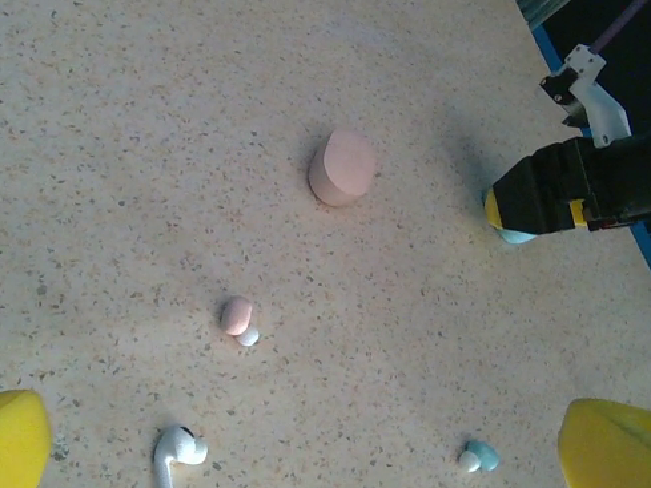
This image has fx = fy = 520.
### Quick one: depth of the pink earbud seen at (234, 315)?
roughly 27.5 centimetres

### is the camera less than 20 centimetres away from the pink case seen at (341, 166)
no

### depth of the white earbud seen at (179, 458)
roughly 23.1 centimetres

